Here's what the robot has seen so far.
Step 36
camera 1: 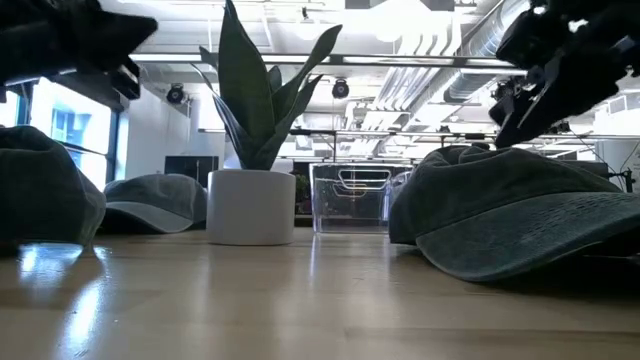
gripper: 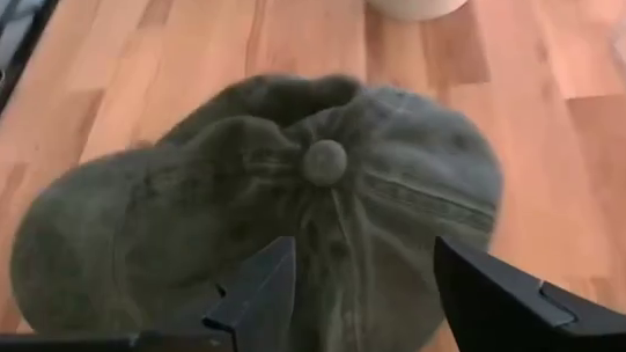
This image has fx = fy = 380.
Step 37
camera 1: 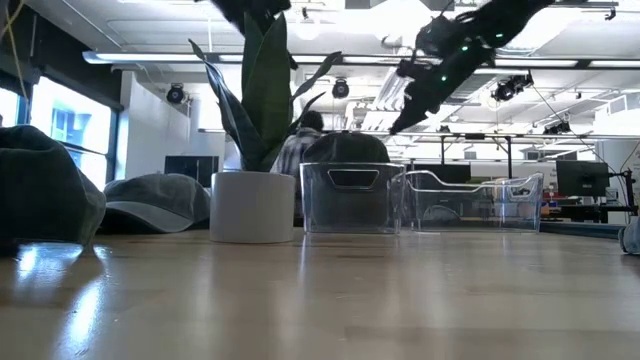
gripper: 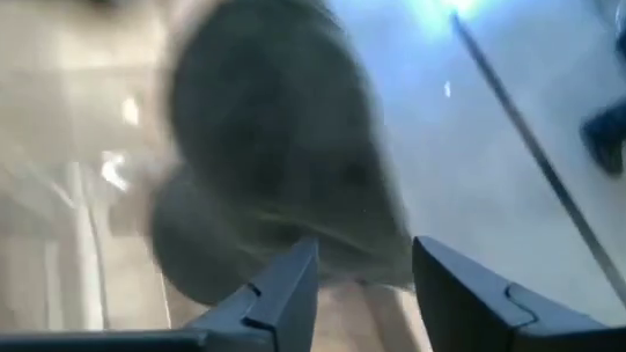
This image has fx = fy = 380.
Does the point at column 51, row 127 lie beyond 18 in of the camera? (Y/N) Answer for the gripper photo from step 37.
N
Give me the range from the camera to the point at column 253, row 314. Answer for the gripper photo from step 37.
2.4 in
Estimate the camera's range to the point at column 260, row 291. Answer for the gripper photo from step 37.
2.8 in
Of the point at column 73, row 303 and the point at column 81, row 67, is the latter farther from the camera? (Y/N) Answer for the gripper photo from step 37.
Y
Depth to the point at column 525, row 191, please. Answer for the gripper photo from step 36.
8.5 in
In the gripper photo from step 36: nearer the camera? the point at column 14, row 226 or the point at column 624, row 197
The point at column 624, row 197
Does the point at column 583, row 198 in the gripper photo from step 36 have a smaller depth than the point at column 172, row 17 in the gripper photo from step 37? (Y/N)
Y
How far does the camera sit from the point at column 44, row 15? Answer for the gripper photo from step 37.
14.3 in
